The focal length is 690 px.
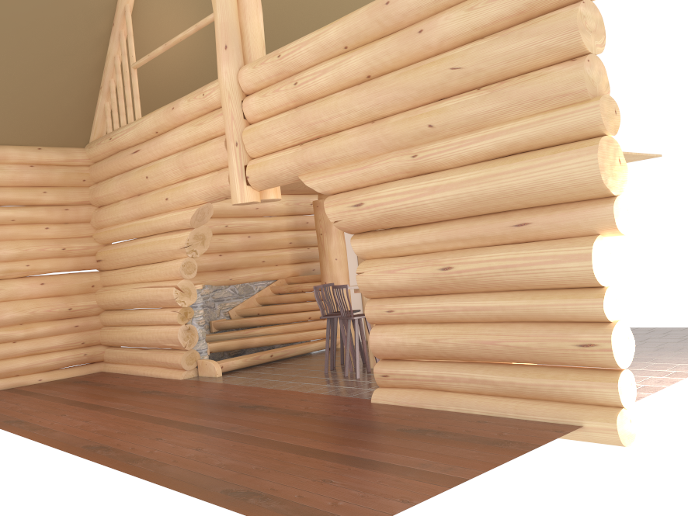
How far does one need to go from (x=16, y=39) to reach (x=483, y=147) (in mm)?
8854

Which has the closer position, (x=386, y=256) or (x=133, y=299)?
(x=386, y=256)

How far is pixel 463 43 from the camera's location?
22.7 ft

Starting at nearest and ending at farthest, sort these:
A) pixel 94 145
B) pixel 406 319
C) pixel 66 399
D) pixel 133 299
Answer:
pixel 406 319, pixel 66 399, pixel 133 299, pixel 94 145

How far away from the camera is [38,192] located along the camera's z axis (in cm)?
1280

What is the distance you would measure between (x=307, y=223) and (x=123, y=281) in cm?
404

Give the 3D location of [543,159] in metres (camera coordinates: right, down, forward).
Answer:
(1.77, -0.87, 6.12)

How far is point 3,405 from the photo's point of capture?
10.4 metres

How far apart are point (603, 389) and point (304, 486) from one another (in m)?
2.68

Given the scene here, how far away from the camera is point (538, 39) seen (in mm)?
6095

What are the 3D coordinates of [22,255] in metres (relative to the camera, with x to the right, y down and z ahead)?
(-5.87, -0.04, 12.59)

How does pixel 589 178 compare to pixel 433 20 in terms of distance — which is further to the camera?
pixel 433 20

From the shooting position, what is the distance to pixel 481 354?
6.77 metres

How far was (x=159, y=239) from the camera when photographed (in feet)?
38.3

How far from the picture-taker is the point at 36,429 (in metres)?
8.29

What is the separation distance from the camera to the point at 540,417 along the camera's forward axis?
20.5 feet

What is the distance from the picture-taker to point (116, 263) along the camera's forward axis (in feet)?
42.6

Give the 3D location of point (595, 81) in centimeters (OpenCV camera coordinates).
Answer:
(216, -152, 594)

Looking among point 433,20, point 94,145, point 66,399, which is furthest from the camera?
point 94,145

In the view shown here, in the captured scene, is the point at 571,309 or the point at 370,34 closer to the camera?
the point at 571,309

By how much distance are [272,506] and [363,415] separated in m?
2.61

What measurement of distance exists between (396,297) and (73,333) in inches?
315

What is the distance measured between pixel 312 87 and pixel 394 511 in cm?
559
